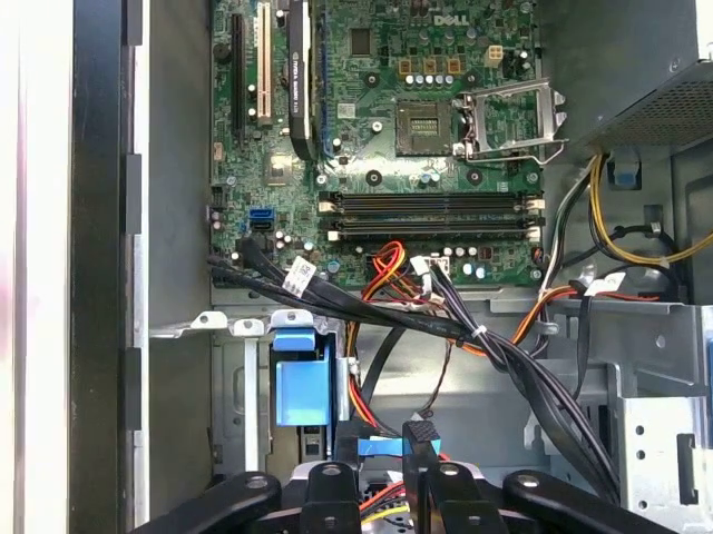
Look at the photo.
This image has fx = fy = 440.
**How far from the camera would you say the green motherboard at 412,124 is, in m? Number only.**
0.328

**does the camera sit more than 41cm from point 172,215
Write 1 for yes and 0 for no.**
0

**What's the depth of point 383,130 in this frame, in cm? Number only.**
32.8

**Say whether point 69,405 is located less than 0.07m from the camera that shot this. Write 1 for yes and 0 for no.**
0

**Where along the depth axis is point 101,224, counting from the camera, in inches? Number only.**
6.5

